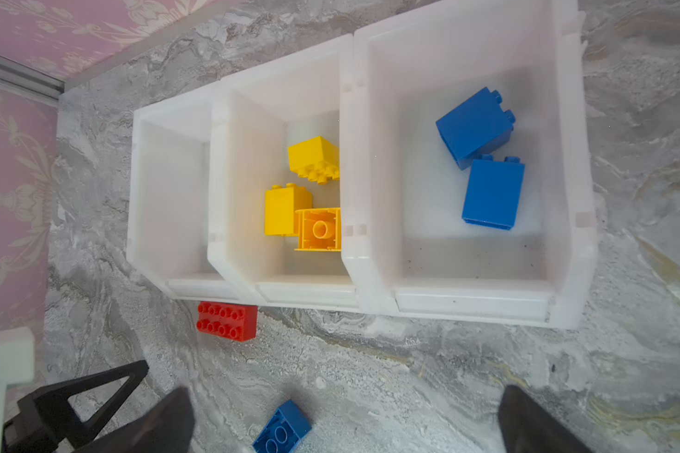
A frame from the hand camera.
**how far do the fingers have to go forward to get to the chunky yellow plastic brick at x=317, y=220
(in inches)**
Ignoring sideways offset, the chunky yellow plastic brick at x=317, y=220 is ahead of the fingertips along the tool axis by 6.7 inches.

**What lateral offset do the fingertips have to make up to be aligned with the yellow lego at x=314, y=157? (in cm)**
The horizontal offset in the image from the tool tip to the yellow lego at x=314, y=157 is 2.0 centimeters to the left.

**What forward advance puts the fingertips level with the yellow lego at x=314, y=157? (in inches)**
The forward offset of the yellow lego at x=314, y=157 from the gripper's fingertips along the tool axis is 7.1 inches.

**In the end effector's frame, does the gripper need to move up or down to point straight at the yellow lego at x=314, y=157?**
To aim directly at the yellow lego at x=314, y=157, the end effector must shift, in its own frame, up.

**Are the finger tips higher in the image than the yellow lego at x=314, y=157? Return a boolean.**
False.

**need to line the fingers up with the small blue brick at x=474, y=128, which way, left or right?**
For alignment with the small blue brick at x=474, y=128, the direction of travel is right.

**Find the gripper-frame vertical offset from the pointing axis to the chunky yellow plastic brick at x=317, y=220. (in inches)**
The gripper's vertical error to the chunky yellow plastic brick at x=317, y=220, expressed in its own frame, is 0.9 inches down.

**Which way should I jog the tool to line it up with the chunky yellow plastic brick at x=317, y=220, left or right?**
Relative to the end effector, the chunky yellow plastic brick at x=317, y=220 falls on the left.

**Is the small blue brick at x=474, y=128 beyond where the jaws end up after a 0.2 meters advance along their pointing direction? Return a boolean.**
false

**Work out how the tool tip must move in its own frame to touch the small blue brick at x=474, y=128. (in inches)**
In gripper coordinates, the offset from the fingertips to the small blue brick at x=474, y=128 is 3.6 inches to the right, 1.9 inches up and 6.0 inches forward.

